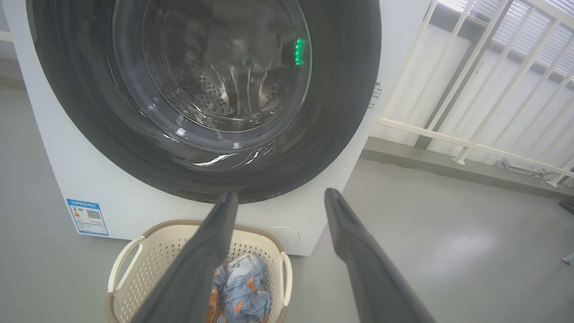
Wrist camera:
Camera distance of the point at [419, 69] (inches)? 51.0 inches.
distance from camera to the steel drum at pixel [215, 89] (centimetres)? 40.3 centimetres.
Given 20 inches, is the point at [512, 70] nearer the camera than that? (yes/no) No.
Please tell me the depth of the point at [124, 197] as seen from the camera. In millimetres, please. 459 millimetres.
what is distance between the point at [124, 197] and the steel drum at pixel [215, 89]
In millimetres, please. 301 millimetres.
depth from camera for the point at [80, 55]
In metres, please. 0.300 metres.
